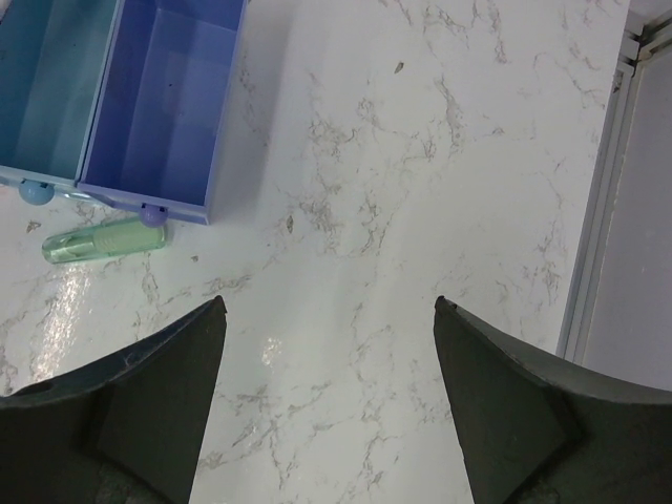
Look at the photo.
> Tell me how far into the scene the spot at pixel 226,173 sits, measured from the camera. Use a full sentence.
The distance from the camera to the spot at pixel 226,173 is 334 millimeters.
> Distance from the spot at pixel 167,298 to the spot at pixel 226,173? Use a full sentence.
The spot at pixel 226,173 and the spot at pixel 167,298 sit about 110 millimeters from each other.
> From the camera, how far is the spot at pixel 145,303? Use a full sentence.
From the viewpoint of this photo, the spot at pixel 145,303 is 316 millimeters away.
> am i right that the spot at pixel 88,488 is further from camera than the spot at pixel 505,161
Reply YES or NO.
NO
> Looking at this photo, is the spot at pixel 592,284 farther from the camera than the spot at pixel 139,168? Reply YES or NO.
YES
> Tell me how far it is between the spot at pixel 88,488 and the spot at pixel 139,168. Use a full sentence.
The segment joining the spot at pixel 88,488 and the spot at pixel 139,168 has a length of 290 millimeters.
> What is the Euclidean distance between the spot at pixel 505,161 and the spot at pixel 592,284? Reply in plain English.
Straight-line distance, the spot at pixel 505,161 to the spot at pixel 592,284: 184 millimeters.
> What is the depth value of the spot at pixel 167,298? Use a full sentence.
The spot at pixel 167,298 lies at roughly 320 millimeters from the camera.
